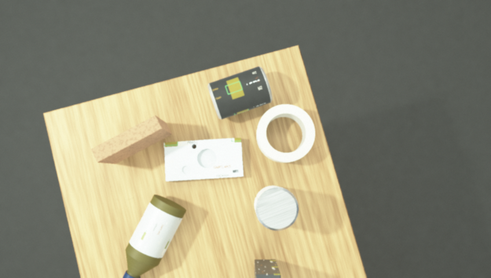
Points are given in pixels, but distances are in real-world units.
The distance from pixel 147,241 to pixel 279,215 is 243 mm.
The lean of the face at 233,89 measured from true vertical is 85 deg.
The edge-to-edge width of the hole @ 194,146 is 10 mm.
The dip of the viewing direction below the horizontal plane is 85 deg.
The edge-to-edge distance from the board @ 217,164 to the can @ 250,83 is 38 mm.
